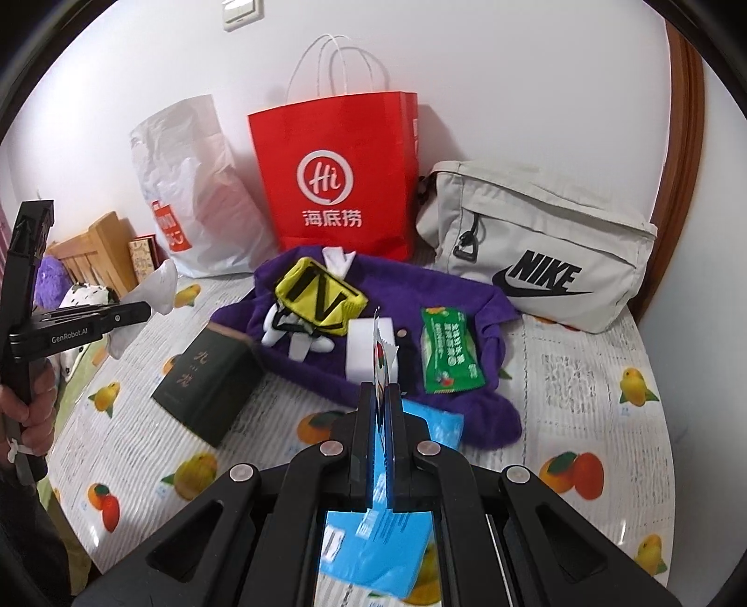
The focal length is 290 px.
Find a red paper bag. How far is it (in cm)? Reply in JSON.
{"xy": [338, 161], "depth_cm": 34.5}
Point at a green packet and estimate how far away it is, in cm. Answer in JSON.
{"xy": [449, 357], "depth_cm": 28.5}
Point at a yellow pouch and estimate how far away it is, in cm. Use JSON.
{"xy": [309, 292], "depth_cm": 34.9}
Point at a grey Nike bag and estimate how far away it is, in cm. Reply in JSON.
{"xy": [569, 257], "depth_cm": 29.9}
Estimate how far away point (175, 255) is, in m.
0.43
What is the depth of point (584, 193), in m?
0.29
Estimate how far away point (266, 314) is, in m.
0.38
